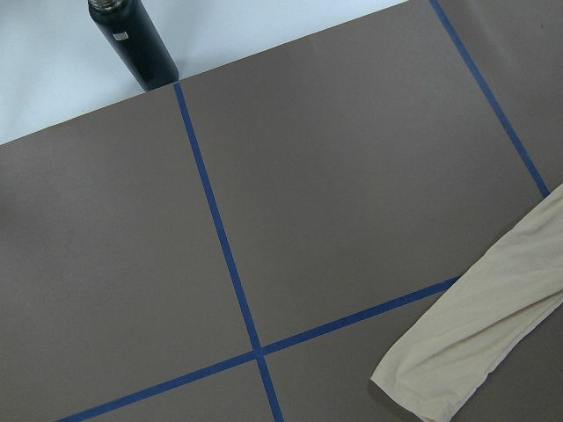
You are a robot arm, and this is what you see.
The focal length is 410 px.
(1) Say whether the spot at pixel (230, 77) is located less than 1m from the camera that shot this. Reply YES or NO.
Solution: YES
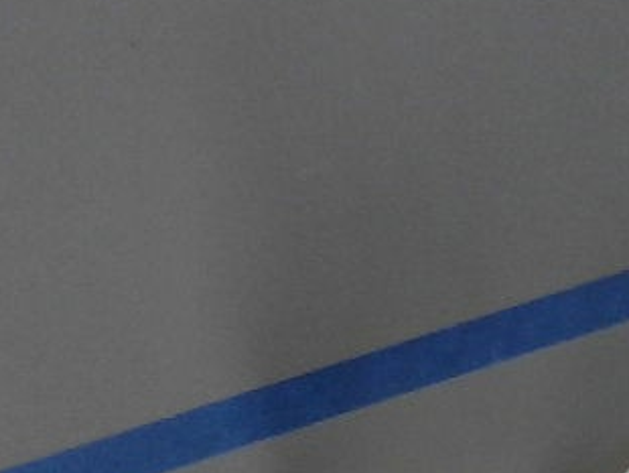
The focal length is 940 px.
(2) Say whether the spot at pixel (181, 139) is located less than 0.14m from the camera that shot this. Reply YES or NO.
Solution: NO
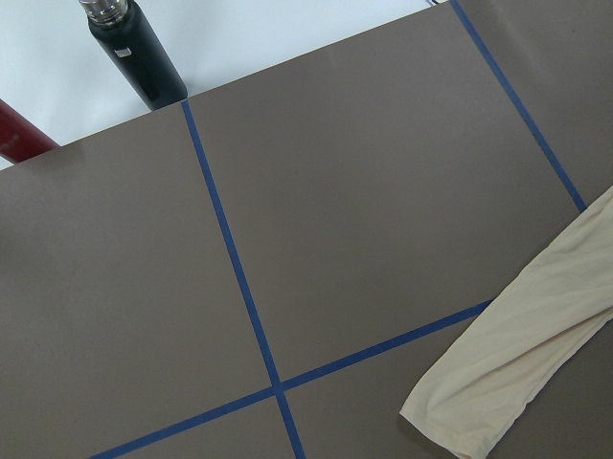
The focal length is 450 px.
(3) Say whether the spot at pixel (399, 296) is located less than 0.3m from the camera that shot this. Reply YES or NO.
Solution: NO
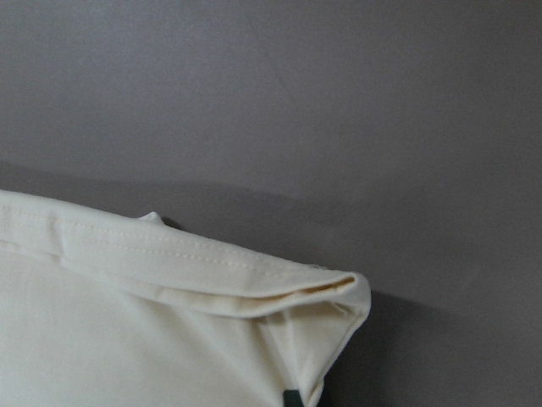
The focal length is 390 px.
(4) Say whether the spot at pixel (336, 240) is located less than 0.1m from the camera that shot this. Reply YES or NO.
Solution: NO
